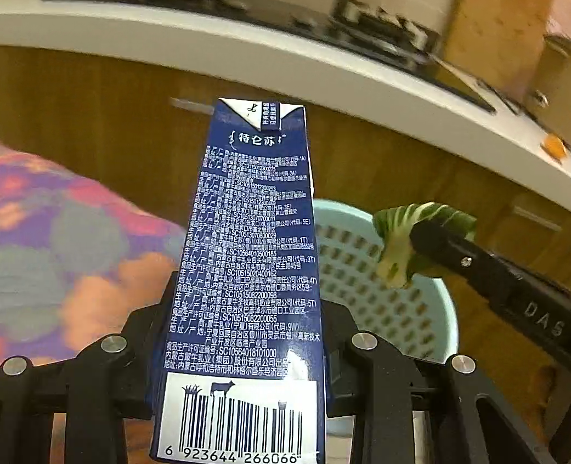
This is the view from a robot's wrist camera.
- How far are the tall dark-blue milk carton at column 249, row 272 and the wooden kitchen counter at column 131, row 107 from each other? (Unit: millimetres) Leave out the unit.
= 376
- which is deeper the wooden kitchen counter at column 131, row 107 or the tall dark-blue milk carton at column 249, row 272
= wooden kitchen counter
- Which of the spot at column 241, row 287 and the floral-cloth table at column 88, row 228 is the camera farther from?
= floral-cloth table at column 88, row 228
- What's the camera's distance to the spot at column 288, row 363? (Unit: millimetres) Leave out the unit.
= 78
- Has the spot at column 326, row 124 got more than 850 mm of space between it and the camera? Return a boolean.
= false
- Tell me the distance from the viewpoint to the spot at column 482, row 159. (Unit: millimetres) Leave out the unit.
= 371
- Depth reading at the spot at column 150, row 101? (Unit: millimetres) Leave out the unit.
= 368
